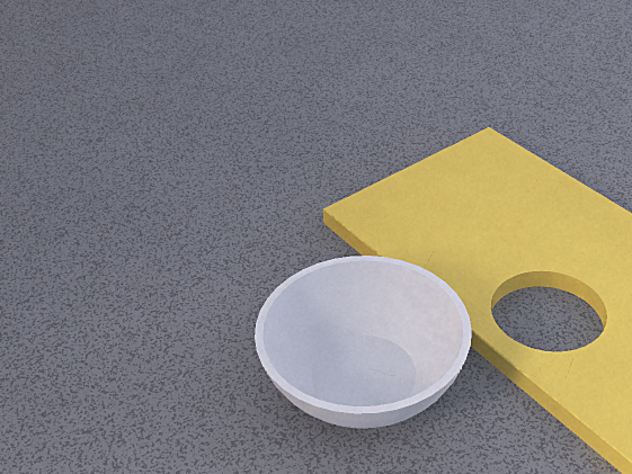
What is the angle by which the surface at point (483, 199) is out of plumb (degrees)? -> About 90°.
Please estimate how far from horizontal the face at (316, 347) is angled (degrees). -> About 33°.
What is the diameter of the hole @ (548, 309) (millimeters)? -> About 46 mm.
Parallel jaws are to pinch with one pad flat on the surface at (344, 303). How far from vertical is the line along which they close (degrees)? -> About 56°.
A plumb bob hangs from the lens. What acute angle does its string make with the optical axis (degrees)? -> About 50°.
